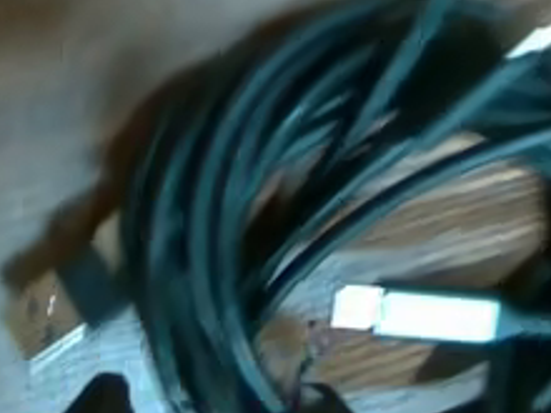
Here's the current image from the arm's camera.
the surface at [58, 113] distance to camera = 13.9 cm
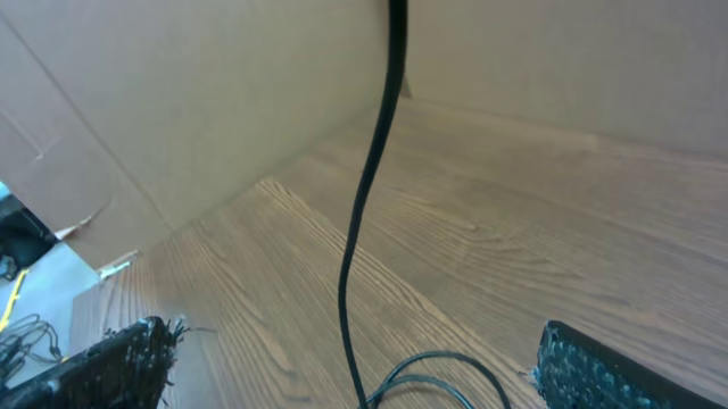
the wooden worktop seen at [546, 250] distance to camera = 41.9 cm
